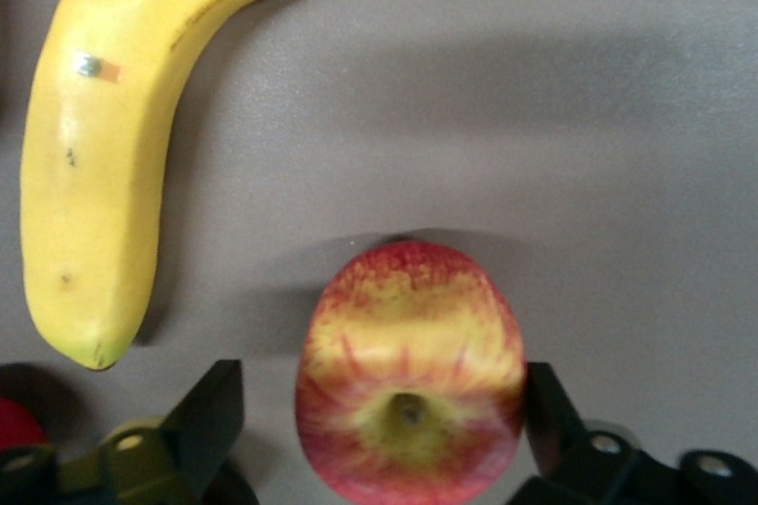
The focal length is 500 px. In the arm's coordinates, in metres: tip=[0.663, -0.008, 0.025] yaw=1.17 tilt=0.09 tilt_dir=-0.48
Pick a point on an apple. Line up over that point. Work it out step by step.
Apple: pixel (411, 392)
Where the gripper would land: (383, 390)
Offset right in the image: about 0.011 m
Offset up in the image: about 0.020 m
Image right, in the arm's axes = (cos(yaw), sin(yaw)) = (cos(1.17), sin(1.17)) = (0.390, 0.921)
Image up, in the arm's axes = (-sin(yaw), cos(yaw)) = (-0.921, 0.390)
Move = offset right * image right + offset up * image up = 0.011 * (0.390, 0.921) + 0.020 * (-0.921, 0.390) = (-0.014, 0.018) m
New position = tip + move = (0.663, -0.008) + (-0.014, 0.018) = (0.649, 0.010) m
Distance to move = sqrt((-0.014)^2 + 0.018^2) = 0.023 m
Lined up to begin with (within 0.02 m)? 0.023 >= 0.02, so no
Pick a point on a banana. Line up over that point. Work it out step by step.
Banana: pixel (155, 107)
Where the gripper would land: (383, 390)
Offset right in the image: about -0.064 m
Offset up in the image: about 0.094 m
Image right, in the arm's axes = (cos(yaw), sin(yaw)) = (cos(1.17), sin(1.17)) = (0.390, 0.921)
Image up, in the arm's axes = (-sin(yaw), cos(yaw)) = (-0.921, 0.390)
Move = offset right * image right + offset up * image up = -0.064 * (0.390, 0.921) + 0.094 * (-0.921, 0.390) = (-0.112, -0.022) m
New position = tip + move = (0.663, -0.008) + (-0.112, -0.022) = (0.551, -0.030) m
Distance to move = sqrt((-0.112)^2 + (-0.022)^2) = 0.114 m
Lined up to begin with (within 0.02 m)? 0.114 >= 0.02, so no
